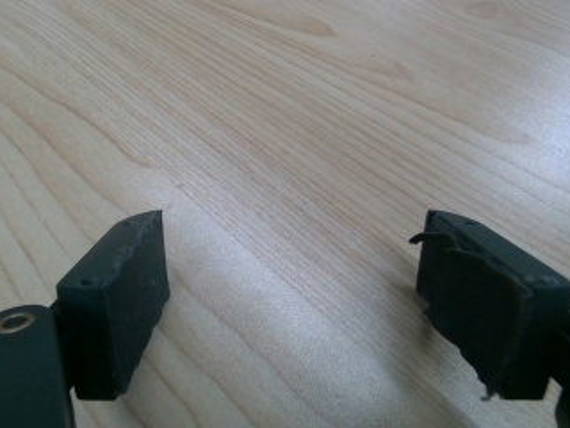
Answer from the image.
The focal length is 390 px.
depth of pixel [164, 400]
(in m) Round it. Around 0.09 meters.
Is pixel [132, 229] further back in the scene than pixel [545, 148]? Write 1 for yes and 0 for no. 0
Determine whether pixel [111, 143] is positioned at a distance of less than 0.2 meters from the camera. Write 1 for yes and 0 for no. 1
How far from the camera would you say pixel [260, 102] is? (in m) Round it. Around 0.14 meters.
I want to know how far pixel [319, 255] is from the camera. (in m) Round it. Around 0.11 meters.
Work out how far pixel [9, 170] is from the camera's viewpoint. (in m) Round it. Around 0.12 meters.
